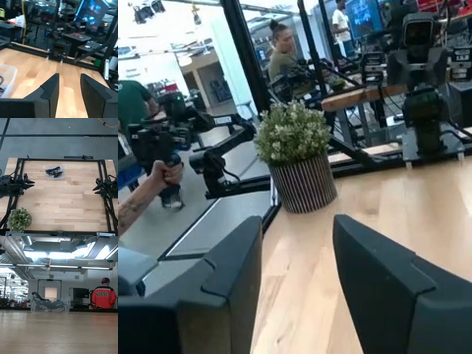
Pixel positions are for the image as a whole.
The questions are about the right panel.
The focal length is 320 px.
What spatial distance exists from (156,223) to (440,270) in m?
3.462

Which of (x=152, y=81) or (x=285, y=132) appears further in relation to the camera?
(x=152, y=81)

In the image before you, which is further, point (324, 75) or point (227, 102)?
point (227, 102)

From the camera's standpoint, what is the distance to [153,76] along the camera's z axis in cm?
494.7

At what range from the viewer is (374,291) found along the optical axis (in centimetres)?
8.0

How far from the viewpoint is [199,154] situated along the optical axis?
0.894 meters

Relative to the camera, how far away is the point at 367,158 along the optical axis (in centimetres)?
76.6

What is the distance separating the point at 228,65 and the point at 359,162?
4.810m

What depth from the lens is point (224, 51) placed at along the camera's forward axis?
16.621 feet

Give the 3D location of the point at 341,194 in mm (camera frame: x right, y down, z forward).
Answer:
(100, 37, 703)

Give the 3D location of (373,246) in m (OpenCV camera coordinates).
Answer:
(0.020, 0.018, 0.083)

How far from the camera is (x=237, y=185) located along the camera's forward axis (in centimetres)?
92.4

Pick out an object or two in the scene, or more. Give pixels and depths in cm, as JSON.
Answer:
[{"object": "striped pot", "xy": [305, 182], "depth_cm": 64.7}]

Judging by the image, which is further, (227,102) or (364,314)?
(227,102)

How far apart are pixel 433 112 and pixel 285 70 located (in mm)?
1520

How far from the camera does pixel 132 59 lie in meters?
4.808

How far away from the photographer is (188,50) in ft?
16.500

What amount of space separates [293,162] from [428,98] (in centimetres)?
32.0
